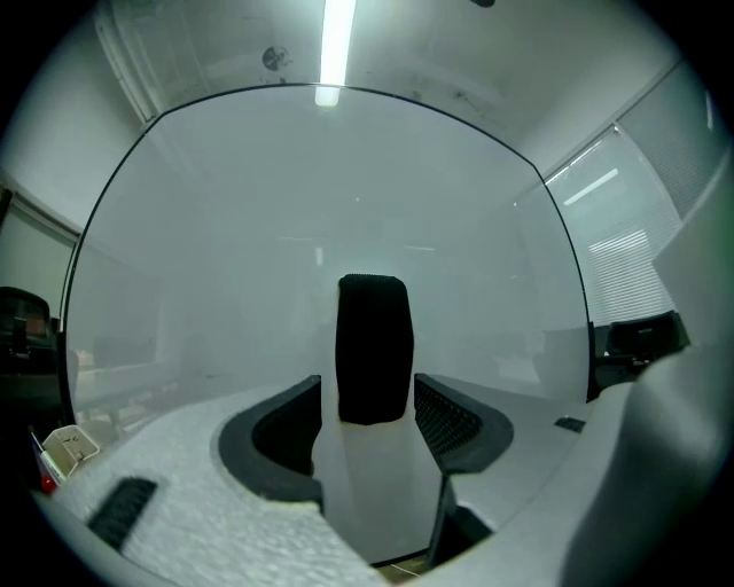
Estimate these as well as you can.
* **the surface at <328, 174> distance from viewpoint (cm):** 17
* **depth to the surface at <471, 354> (cm):** 16
* **the surface at <314, 163> depth from viewpoint (cm):** 17
* **viewer distance to the surface at <416, 297> (cm):** 16
* **real distance the surface at <439, 370> to the surface at <416, 297> (cm):** 8
* **the surface at <439, 370> z distance from camera (cm):** 15
